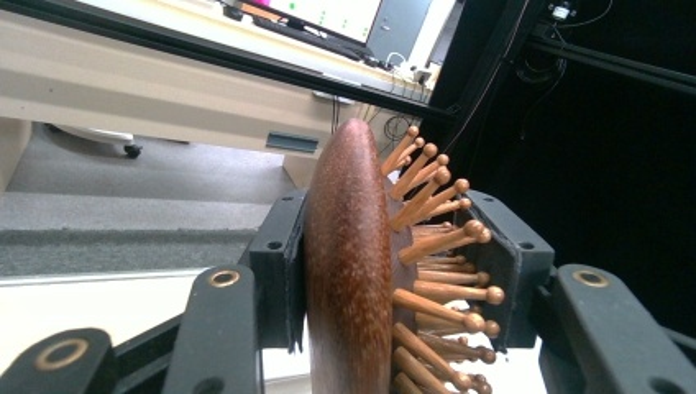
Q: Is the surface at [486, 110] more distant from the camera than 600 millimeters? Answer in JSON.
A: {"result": true}
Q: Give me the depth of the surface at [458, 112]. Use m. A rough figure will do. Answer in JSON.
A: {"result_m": 1.26}
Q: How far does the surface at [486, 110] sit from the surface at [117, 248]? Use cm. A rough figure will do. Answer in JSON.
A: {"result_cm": 131}
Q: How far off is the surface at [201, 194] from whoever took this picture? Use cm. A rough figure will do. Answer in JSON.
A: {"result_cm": 154}
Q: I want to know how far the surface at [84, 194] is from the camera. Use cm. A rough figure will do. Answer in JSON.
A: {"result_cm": 128}
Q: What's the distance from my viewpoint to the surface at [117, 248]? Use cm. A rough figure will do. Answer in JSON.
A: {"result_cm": 113}
